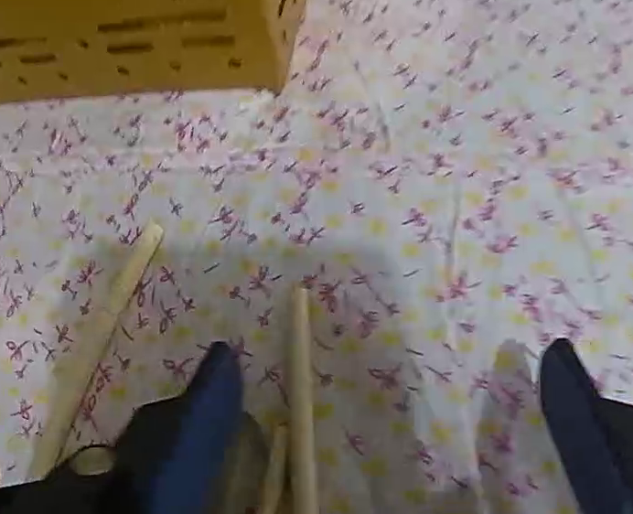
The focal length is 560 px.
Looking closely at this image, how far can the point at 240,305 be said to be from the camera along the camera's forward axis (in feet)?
0.498

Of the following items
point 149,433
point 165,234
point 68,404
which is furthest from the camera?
point 165,234

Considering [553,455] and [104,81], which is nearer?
[553,455]

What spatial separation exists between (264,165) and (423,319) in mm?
70

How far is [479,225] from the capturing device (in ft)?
0.498

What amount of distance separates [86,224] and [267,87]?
3.06 inches

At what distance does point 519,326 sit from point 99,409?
0.113 meters

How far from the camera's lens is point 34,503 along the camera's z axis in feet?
0.237

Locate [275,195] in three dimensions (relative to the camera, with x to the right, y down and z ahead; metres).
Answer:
(-0.012, -0.018, 0.167)

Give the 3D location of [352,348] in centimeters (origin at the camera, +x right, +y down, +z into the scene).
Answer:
(0.9, 2.3, 14.1)

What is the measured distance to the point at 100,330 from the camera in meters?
0.153

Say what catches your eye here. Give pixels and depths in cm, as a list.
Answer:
- chopstick (308, 496): 12.5 cm

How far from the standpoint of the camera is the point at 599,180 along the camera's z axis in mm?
152

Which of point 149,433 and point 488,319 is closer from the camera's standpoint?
point 149,433

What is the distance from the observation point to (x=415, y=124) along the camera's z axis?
17.2cm

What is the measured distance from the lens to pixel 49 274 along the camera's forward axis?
6.53 inches

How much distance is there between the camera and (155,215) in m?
0.171

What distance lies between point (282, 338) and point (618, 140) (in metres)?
0.119
